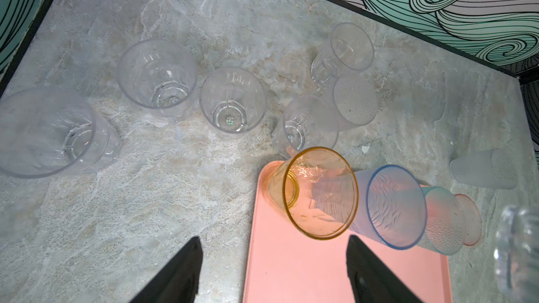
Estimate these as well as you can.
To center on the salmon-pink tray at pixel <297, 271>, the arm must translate right.
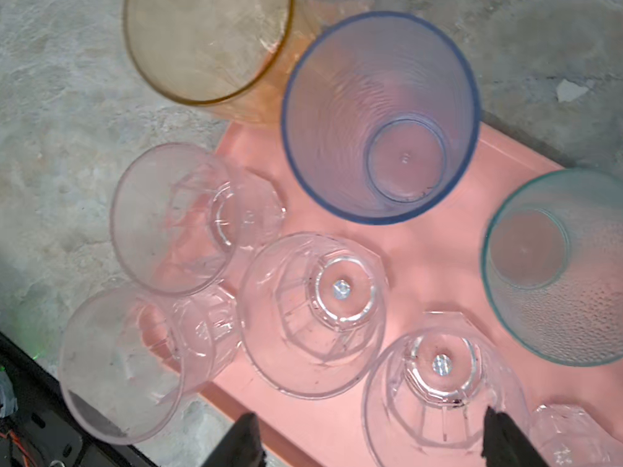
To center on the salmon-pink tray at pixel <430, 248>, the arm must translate right.
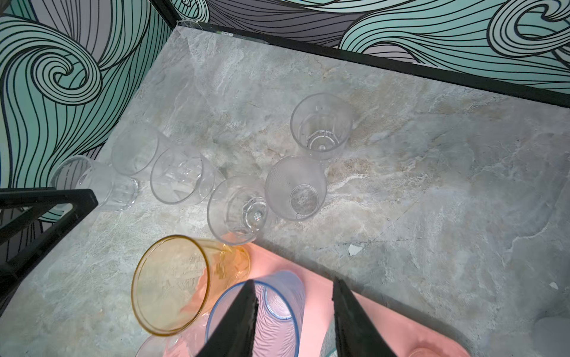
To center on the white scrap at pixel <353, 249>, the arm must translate right.
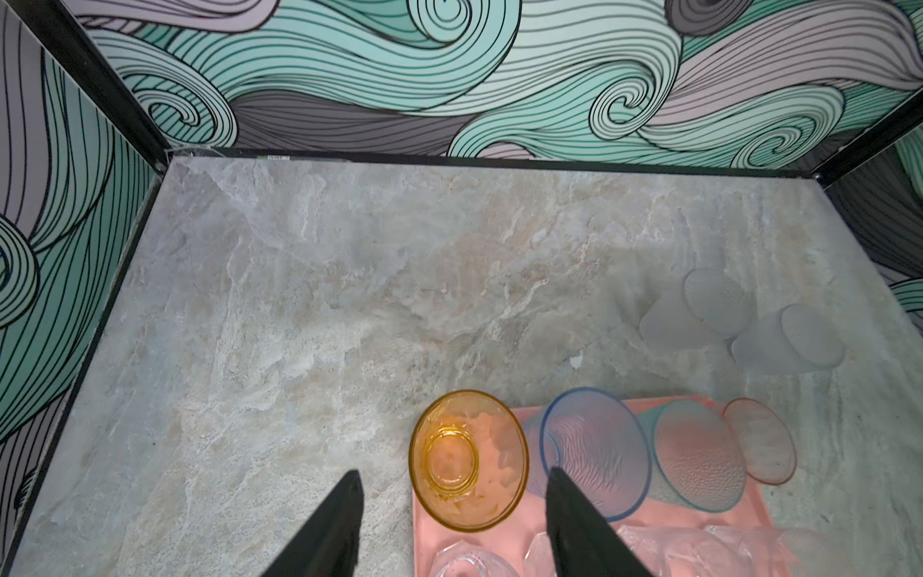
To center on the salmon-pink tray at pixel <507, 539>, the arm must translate right.
